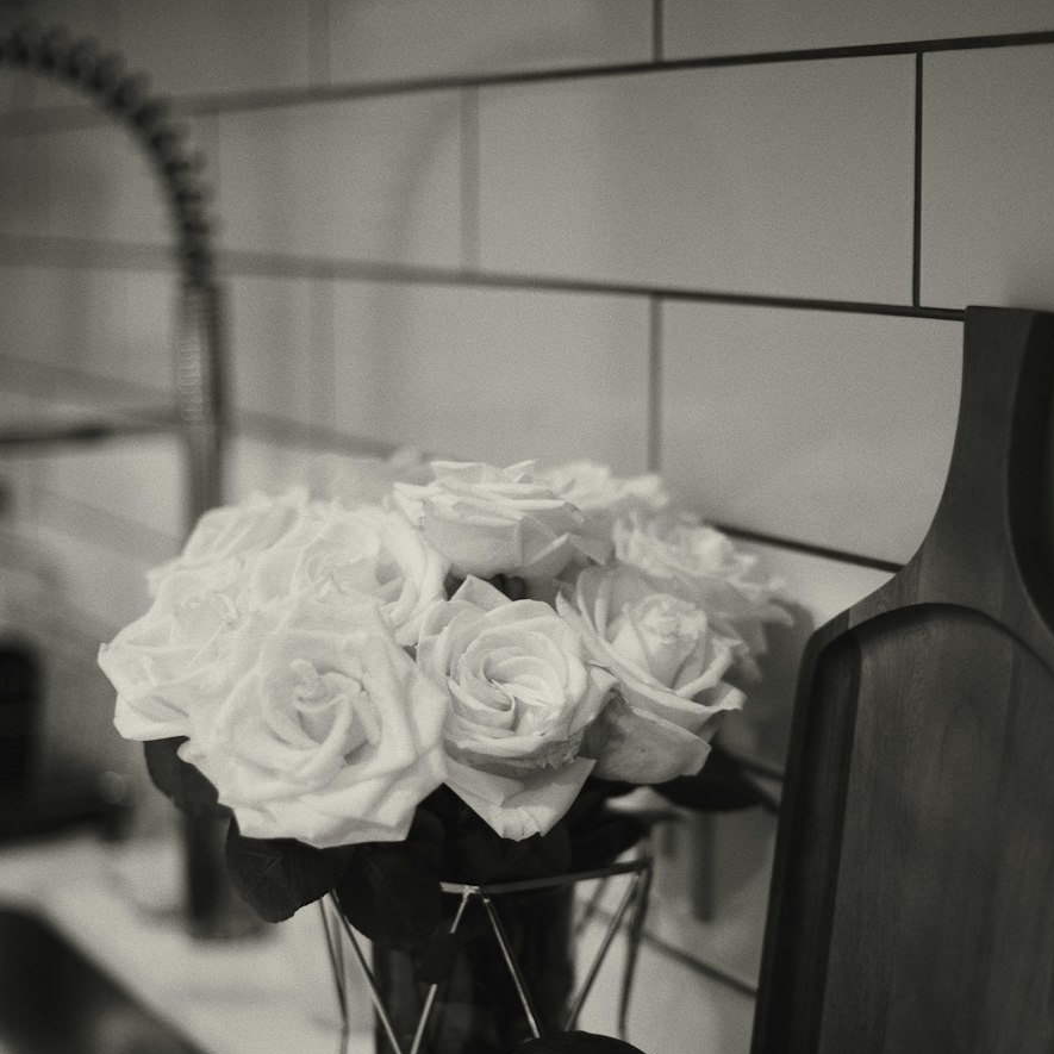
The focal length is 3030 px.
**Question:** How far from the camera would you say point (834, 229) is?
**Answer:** 1258mm.

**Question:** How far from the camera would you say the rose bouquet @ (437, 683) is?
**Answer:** 1158mm.

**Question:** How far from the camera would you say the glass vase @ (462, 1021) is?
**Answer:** 1270mm.

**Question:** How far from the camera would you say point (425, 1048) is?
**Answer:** 1278mm.

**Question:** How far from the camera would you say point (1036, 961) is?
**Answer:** 1112mm.

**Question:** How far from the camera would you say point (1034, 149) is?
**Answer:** 1145mm.

